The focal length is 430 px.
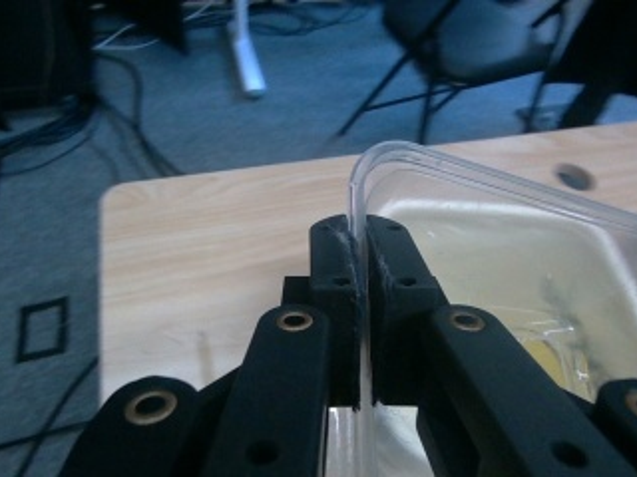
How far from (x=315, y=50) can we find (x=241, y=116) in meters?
0.529

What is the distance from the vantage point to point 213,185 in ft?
1.562

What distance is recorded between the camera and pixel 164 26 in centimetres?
148.5

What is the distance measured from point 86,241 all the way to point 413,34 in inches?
39.86

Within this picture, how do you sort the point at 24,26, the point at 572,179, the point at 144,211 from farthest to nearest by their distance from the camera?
the point at 24,26 > the point at 572,179 > the point at 144,211

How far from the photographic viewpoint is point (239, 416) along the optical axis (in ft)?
0.177

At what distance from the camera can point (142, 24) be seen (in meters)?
1.602

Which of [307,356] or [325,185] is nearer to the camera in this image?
[307,356]

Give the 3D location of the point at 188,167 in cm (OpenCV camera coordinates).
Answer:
(-41.2, -22.3, 136.0)

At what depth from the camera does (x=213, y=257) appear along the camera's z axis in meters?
0.419

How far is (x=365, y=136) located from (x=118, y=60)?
1015 mm

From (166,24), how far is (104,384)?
57.52 inches

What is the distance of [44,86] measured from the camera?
3.971 feet

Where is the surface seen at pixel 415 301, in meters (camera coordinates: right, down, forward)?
(0.018, 0.012, 0.080)

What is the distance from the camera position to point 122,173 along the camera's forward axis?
132.4 cm

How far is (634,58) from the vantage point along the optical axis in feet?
4.312

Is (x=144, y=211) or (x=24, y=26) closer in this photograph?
(x=144, y=211)

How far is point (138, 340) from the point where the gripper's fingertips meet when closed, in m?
0.308

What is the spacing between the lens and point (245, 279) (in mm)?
408

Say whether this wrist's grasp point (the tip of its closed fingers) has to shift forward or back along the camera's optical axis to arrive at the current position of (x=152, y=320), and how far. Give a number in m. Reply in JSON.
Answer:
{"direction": "forward", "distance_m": 0.261}

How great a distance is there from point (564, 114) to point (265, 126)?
1.086m

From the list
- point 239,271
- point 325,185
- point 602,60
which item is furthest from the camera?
point 602,60

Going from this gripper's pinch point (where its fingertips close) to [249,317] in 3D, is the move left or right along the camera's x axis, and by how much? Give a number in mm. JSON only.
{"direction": "left", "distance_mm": 70}

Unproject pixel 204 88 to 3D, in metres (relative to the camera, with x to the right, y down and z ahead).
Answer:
(-0.428, -0.562, 1.607)

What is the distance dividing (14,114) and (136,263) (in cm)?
134.5

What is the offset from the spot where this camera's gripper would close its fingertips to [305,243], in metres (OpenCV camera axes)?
(-0.022, -0.003, 0.326)

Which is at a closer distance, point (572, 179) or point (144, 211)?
point (144, 211)
